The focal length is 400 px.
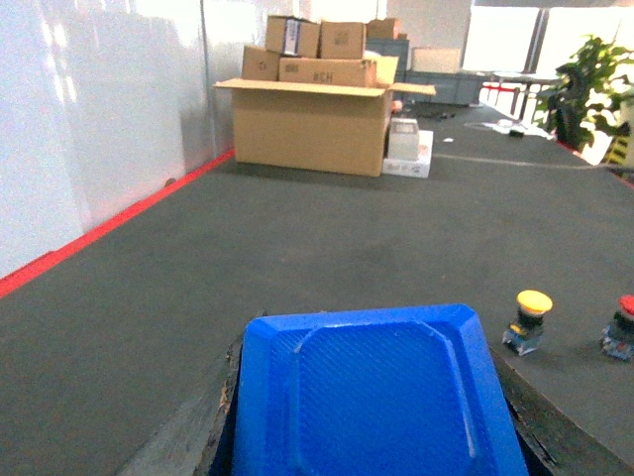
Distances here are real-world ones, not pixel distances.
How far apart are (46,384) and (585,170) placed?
5.263ft

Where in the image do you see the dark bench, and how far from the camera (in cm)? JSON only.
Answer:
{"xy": [297, 239], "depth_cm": 80.6}

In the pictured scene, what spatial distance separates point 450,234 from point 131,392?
2.182 feet

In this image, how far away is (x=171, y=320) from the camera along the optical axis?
22.27 inches

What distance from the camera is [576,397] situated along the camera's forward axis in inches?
18.05

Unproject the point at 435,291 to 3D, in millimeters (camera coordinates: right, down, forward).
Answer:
(177, 71, 650)

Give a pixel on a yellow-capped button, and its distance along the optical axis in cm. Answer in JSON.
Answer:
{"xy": [529, 318], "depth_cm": 49.4}

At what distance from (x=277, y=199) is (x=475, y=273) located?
0.511m

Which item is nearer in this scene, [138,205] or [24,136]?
[24,136]

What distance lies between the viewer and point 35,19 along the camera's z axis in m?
0.638

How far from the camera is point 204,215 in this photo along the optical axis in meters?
0.902

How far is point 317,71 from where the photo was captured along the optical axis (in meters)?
1.136

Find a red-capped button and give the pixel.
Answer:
(622,325)

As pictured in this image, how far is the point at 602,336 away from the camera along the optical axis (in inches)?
21.07

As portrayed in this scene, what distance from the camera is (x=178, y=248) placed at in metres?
0.759

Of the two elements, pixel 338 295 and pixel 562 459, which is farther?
pixel 338 295

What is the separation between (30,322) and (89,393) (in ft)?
0.623

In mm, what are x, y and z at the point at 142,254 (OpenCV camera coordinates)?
(-339, 12, 735)

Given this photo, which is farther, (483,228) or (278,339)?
(483,228)

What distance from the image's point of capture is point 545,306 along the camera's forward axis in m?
0.484

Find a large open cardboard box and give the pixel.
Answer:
[312, 125]

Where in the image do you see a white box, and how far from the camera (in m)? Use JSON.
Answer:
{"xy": [409, 159], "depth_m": 1.218}
